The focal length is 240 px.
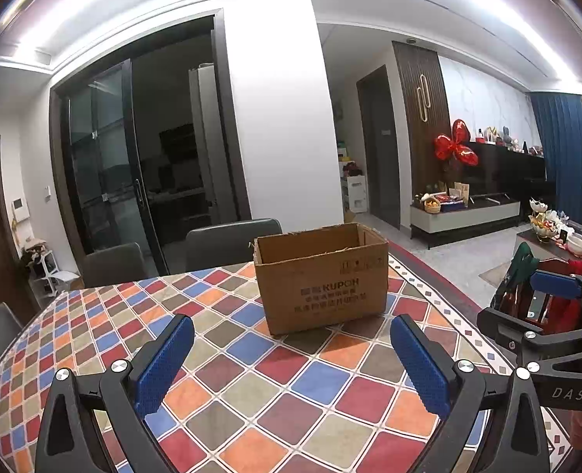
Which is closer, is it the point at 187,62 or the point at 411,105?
the point at 187,62

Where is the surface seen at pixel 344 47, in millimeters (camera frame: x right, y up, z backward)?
(707, 2554, -2416)

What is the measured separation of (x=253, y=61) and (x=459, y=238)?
2.60 meters

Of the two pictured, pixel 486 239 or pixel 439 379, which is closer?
pixel 439 379

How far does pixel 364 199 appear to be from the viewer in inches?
143.85

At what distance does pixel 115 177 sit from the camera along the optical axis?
134.5 cm

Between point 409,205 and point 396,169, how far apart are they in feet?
1.80

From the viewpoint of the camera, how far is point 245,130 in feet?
4.28

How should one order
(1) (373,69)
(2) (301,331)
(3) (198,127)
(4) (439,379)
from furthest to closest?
1. (1) (373,69)
2. (3) (198,127)
3. (2) (301,331)
4. (4) (439,379)

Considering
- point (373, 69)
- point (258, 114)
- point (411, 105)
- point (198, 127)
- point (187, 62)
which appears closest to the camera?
point (258, 114)

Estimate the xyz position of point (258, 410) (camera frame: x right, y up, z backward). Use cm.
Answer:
(-4.7, -24.3, -26.9)

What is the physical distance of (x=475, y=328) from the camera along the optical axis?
322 mm

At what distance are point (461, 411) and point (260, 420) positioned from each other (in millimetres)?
303

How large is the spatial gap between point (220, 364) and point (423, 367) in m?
0.38

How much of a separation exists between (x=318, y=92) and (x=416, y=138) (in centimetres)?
146.5

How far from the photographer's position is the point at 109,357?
0.36m

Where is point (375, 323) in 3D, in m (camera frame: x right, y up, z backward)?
(0.160, -0.163, -0.413)

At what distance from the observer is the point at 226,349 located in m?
0.40

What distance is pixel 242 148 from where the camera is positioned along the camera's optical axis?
133.7 centimetres

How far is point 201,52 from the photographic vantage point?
5.762 ft

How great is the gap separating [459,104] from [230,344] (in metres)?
3.29

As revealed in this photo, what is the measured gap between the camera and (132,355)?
378 millimetres
